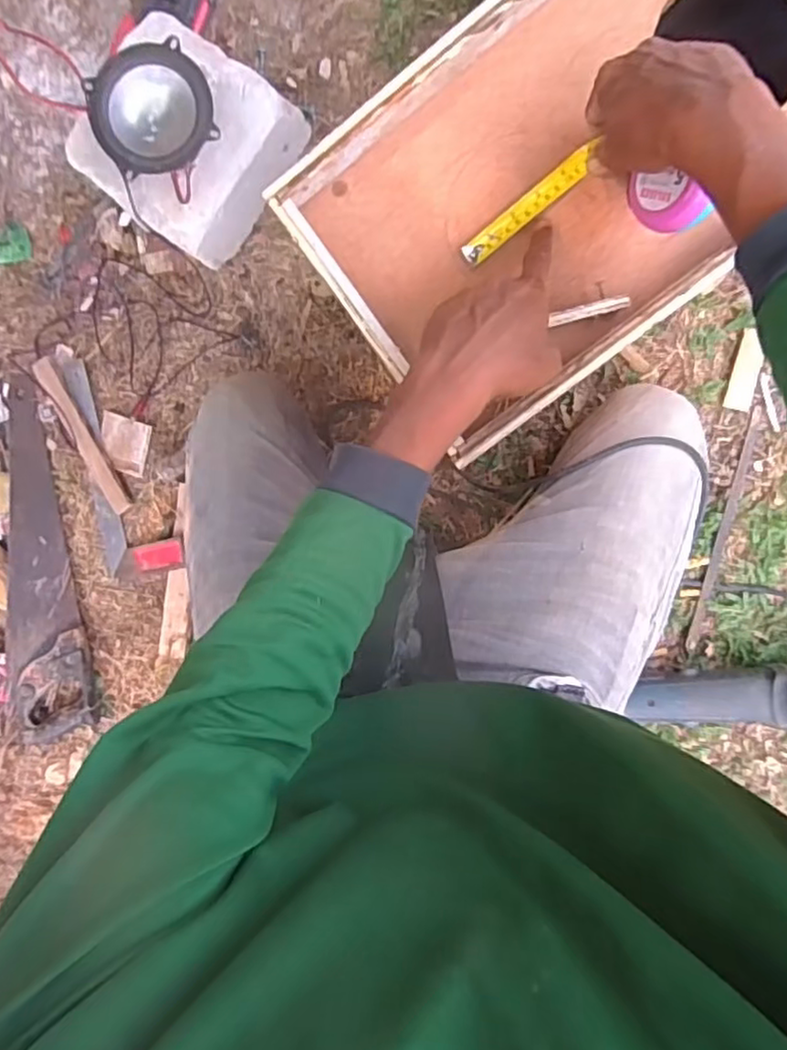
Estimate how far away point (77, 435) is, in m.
0.86
